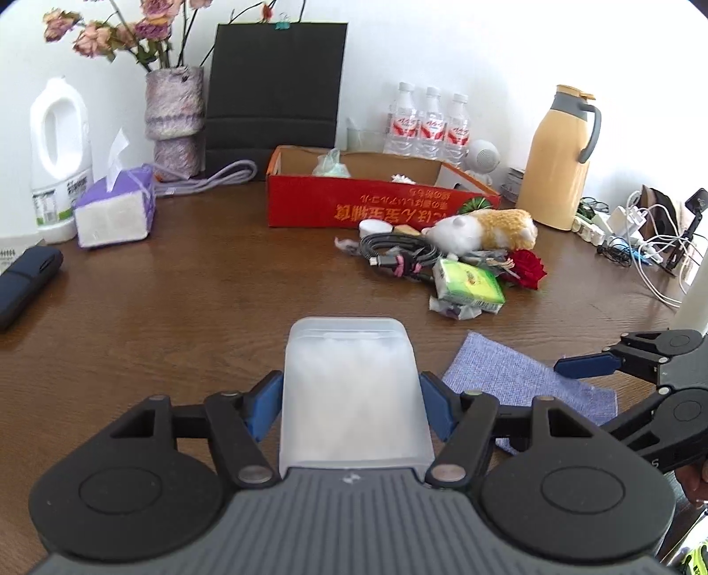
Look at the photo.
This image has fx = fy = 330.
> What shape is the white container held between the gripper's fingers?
It is roughly rectangular with rounded corners.
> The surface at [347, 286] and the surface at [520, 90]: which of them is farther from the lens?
surface at [520, 90]
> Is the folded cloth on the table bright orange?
No, it's greyish blue
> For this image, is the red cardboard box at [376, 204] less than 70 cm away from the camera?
Yes
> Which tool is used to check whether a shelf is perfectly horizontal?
A spirit level
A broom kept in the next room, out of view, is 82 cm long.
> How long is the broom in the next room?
82 cm
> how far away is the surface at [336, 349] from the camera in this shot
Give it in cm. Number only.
14.0
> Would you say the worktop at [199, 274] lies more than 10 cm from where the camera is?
Yes
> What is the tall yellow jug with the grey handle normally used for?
Holding and pouring drinks
